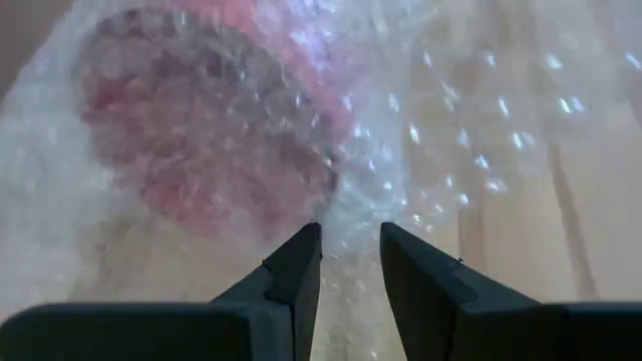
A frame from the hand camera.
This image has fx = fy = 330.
Report the depth value at point (361,167). Use m.
=> About 0.159 m.
For this image, determine the depth of point (308,189). Use m.
=> About 0.154 m.
How much further from the camera does point (410,94) appear to be than point (313,184)? Use m.
=> About 0.038 m.
Check which of point (365,271) and point (589,110) is farther from the camera.
=> Point (589,110).
Point (527,181) — depth? Use m.
=> About 0.156 m.
Say how far point (313,184) is from point (410,94). Use m.
=> About 0.086 m.
